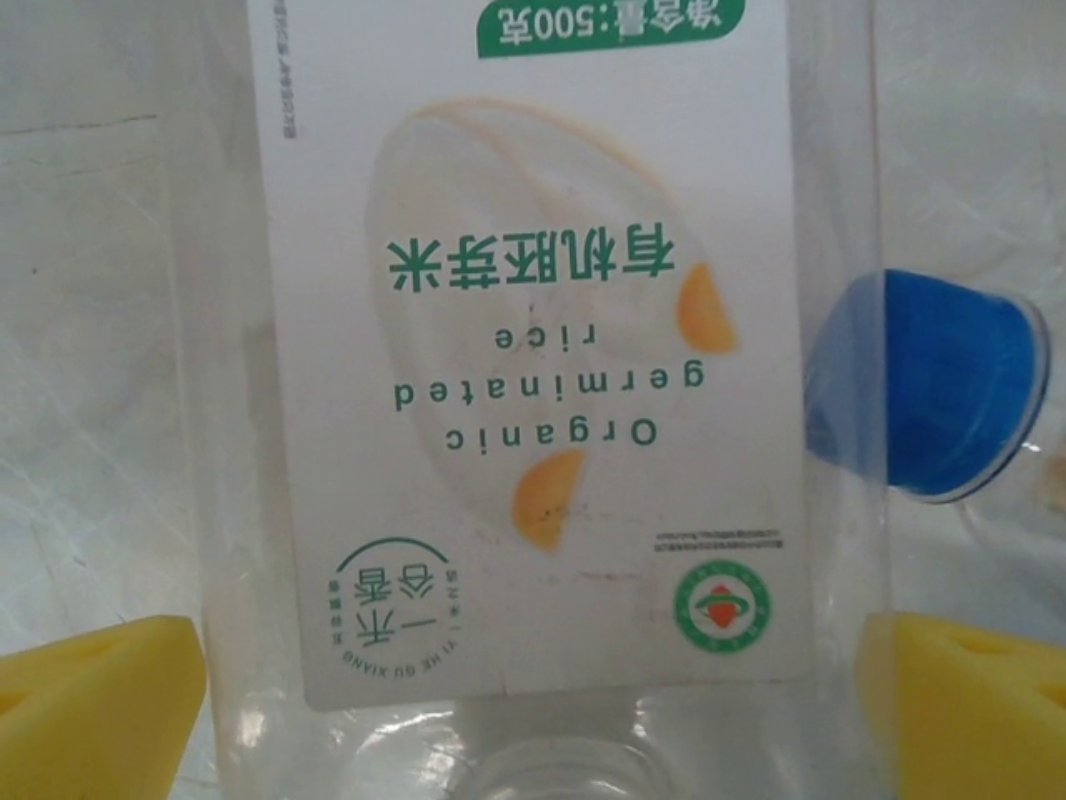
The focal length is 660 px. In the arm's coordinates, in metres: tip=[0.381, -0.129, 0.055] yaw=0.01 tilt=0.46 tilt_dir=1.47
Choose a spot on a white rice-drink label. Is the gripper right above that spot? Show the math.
White rice-drink label: pixel (533, 334)
Where the gripper would land: (529, 649)
Error right in the image ≈ 0.000 m
Error up in the image ≈ 0.044 m
Image right, in the arm's axes = (cos(yaw), sin(yaw)) = (cos(0.01), sin(0.01)) = (1.000, 0.010)
Image up, in the arm's axes = (-sin(yaw), cos(yaw)) = (-0.010, 1.000)
Move = error right · image right + error up · image up = 0.000 · (1.000, 0.010) + 0.044 · (-0.010, 1.000) = (0.000, 0.044) m
New position = tip + move = (0.381, -0.129) + (0.000, 0.044) = (0.381, -0.085) m
Length of the move = √(0.000² + 0.044²) = 0.044 m
Lined up (within 0.02 m)? 0.044 ≥ 0.02, so no
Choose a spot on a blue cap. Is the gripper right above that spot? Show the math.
Blue cap: pixel (926, 384)
Where the gripper would land: (529, 649)
Error right in the image ≈ 0.051 m
Error up in the image ≈ 0.037 m
Image right, in the arm's axes = (cos(yaw), sin(yaw)) = (cos(0.01), sin(0.01)) = (1.000, 0.010)
Image up, in the arm's axes = (-sin(yaw), cos(yaw)) = (-0.010, 1.000)
Move = error right · image right + error up · image up = 0.051 · (1.000, 0.010) + 0.037 · (-0.010, 1.000) = (0.051, 0.038) m
New position = tip + move = (0.381, -0.129) + (0.051, 0.038) = (0.432, -0.091) m
Length of the move = √(0.051² + 0.038²) = 0.064 m
Lined up (within 0.02 m)? 0.064 ≥ 0.02, so no
